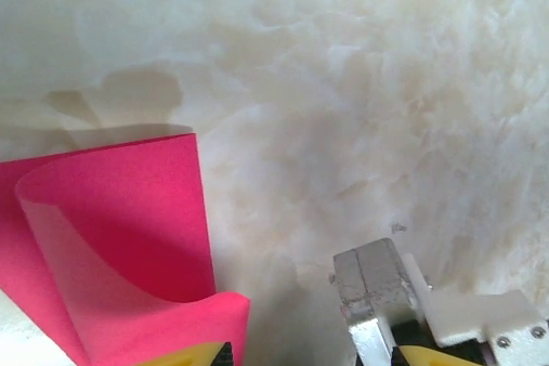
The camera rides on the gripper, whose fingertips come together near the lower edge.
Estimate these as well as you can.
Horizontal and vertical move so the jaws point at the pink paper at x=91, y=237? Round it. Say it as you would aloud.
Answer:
seven centimetres to the left; one centimetre up
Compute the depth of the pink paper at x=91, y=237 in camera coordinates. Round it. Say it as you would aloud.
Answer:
thirteen centimetres
